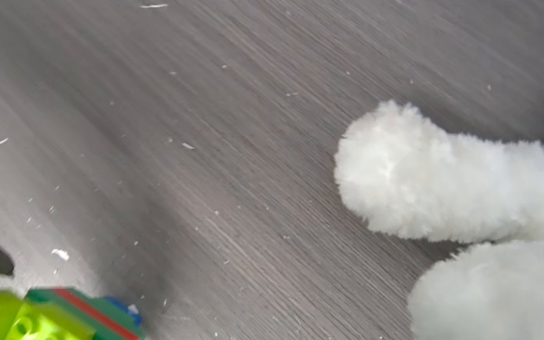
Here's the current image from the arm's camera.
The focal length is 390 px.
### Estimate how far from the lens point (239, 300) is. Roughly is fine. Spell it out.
twenty-nine centimetres

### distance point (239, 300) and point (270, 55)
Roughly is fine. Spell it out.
eighteen centimetres

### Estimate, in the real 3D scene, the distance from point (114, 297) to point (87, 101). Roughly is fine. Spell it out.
sixteen centimetres

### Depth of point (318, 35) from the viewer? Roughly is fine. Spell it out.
thirty-four centimetres

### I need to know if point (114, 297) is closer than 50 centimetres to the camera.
yes

